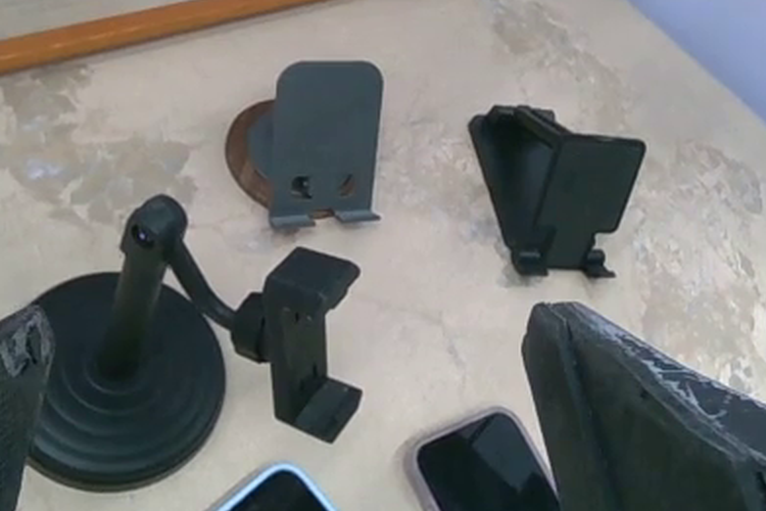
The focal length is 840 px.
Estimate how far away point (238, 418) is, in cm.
43.5
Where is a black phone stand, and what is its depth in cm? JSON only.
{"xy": [559, 175], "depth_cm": 52.7}
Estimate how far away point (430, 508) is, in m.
0.436
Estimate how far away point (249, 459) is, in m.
0.424
